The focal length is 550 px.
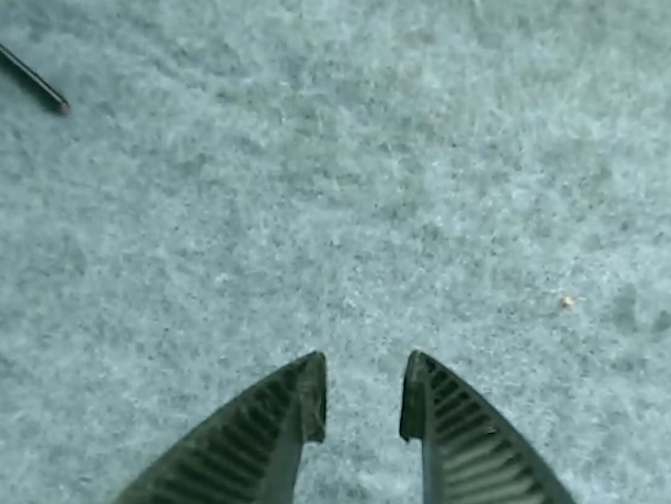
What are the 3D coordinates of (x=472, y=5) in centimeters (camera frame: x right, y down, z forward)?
(4.0, -7.2, 16.3)

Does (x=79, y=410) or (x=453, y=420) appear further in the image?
(x=79, y=410)

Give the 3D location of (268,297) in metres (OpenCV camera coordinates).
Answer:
(-0.018, 0.012, 0.152)

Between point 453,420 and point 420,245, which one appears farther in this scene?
point 420,245

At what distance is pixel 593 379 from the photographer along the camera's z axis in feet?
0.500

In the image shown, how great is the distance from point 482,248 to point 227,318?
7.4 cm

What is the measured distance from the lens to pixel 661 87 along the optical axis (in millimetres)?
163

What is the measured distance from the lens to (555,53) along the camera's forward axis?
0.163 metres

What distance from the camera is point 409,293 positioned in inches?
6.06

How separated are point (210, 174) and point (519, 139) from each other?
0.089 meters

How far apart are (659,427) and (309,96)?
136 millimetres

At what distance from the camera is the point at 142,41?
15.7 cm

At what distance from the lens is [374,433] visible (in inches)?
5.90

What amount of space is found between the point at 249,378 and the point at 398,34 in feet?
0.346

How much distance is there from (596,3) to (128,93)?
0.139 m

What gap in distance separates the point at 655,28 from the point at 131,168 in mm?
159

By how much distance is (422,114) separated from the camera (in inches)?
6.26

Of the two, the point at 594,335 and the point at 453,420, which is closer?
the point at 453,420

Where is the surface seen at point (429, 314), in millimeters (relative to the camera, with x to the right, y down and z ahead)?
(27, 18, 154)

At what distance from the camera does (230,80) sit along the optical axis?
0.157 m

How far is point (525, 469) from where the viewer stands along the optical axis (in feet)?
0.303
